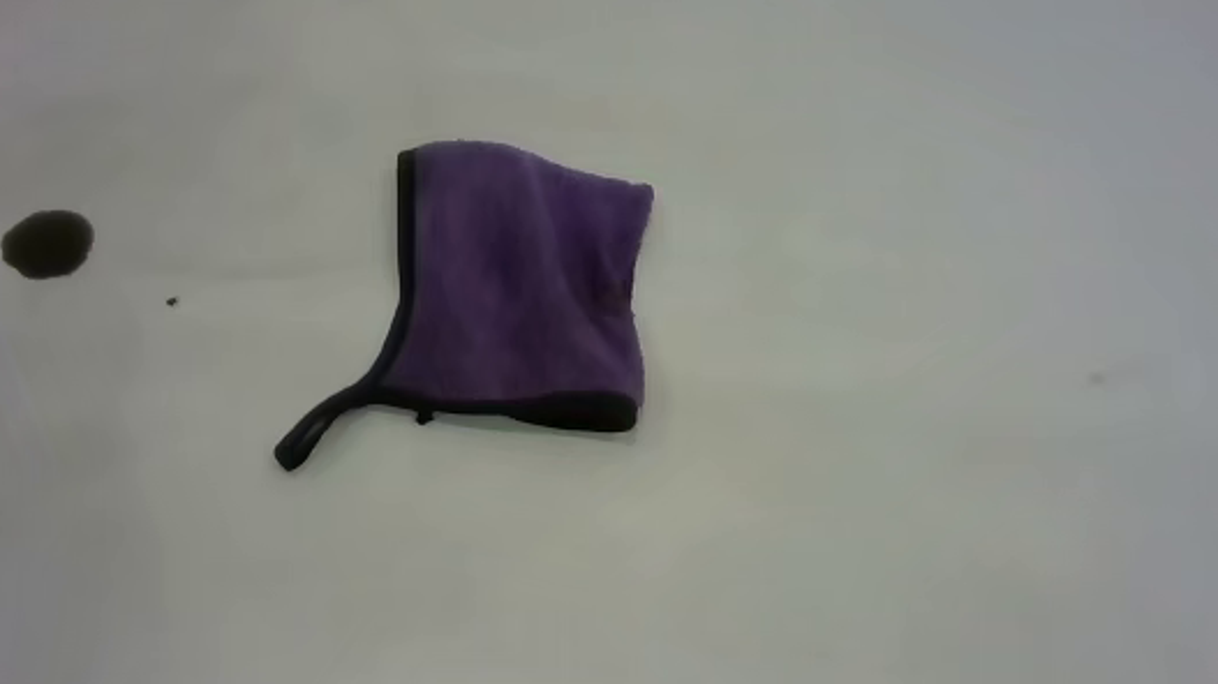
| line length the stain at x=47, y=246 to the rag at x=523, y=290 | 7.8 inches |
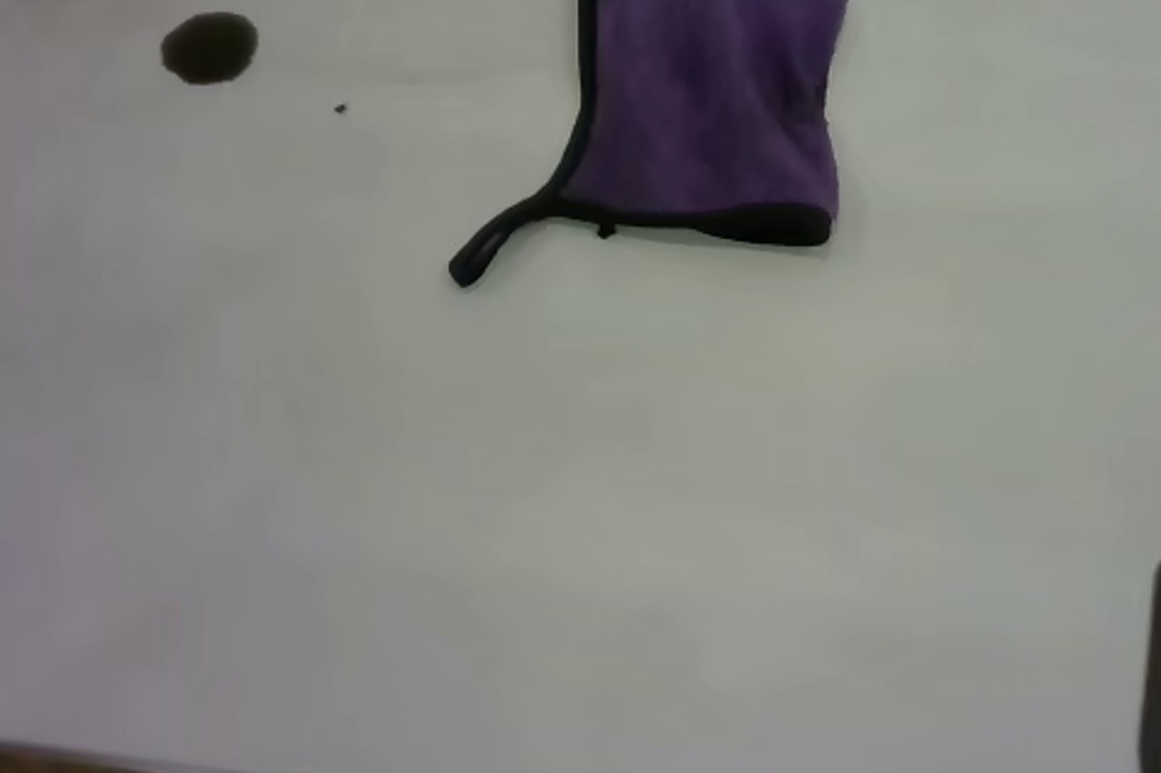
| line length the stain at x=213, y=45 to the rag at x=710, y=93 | 7.8 inches |
